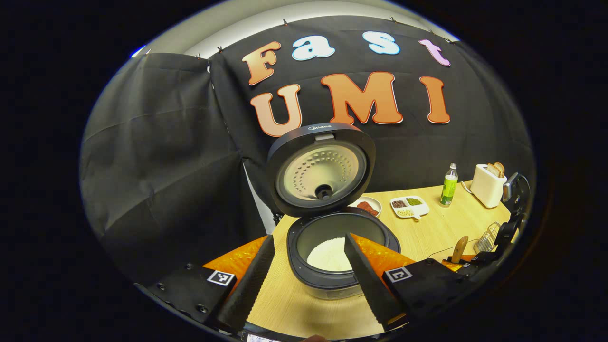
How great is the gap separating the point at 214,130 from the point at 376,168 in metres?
0.945

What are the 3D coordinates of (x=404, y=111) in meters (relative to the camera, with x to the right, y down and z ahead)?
(0.469, -0.333, 0.539)

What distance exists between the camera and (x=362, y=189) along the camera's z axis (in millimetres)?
362

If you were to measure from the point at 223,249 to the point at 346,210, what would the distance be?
77.8 cm

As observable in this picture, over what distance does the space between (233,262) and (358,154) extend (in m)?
0.279

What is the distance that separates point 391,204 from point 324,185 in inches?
16.95

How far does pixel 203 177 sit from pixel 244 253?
2.376ft

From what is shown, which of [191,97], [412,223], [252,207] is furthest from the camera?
[252,207]

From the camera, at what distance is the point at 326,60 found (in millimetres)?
541

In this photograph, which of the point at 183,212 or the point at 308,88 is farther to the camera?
the point at 308,88

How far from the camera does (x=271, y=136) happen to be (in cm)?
83.0

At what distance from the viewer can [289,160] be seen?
0.260m

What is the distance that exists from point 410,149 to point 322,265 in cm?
68.6

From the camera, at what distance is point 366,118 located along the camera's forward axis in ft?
2.018

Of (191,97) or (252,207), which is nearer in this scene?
(191,97)

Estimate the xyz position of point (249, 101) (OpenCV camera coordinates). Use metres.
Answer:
(-0.337, -0.497, 0.782)

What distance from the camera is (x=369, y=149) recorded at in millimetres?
265

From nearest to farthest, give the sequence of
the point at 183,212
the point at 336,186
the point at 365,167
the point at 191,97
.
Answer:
the point at 365,167 → the point at 336,186 → the point at 183,212 → the point at 191,97

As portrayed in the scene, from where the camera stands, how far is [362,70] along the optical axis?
20.03 inches

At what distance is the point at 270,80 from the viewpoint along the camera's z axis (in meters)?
0.674

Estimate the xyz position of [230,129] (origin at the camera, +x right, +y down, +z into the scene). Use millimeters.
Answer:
(-483, -330, 868)

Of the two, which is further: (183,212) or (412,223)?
(183,212)

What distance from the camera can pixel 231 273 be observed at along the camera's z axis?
6.8cm
